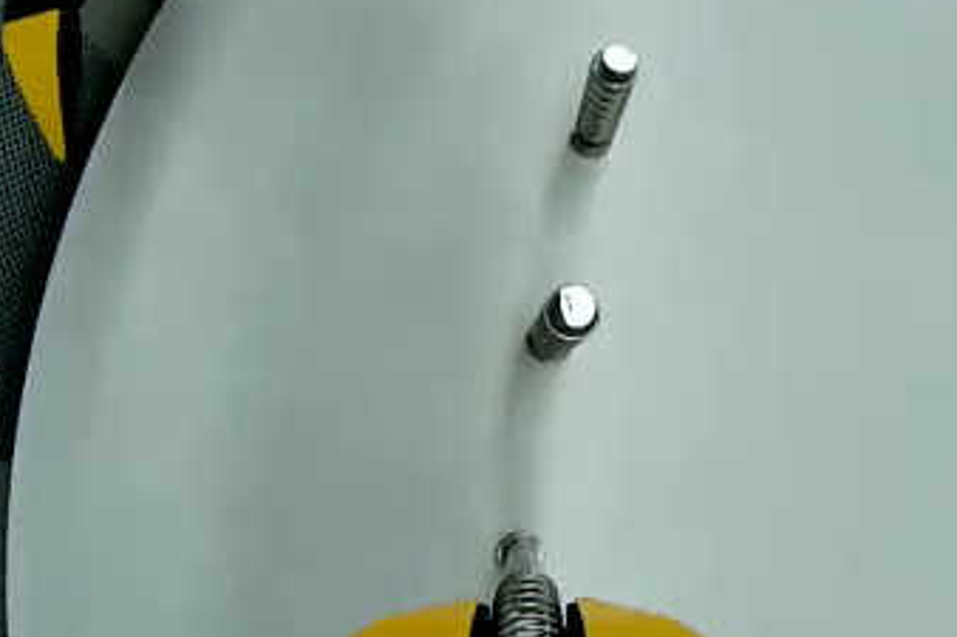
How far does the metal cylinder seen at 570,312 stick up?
2.3 inches
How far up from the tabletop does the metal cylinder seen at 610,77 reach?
2.3 inches
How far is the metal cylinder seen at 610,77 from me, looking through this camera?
7.0 inches
